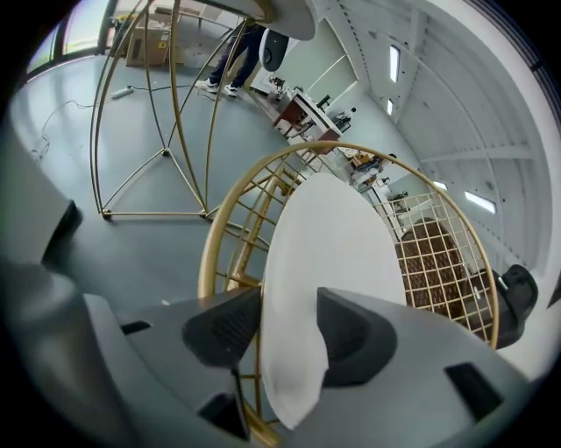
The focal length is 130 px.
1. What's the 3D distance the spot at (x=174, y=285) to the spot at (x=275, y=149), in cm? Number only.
131.9
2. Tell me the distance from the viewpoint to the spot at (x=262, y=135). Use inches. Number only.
47.5
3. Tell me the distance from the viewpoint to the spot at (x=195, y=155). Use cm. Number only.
63.7
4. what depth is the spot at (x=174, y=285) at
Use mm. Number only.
365
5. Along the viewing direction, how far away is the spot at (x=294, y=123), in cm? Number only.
150.3
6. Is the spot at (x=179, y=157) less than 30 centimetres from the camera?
No.
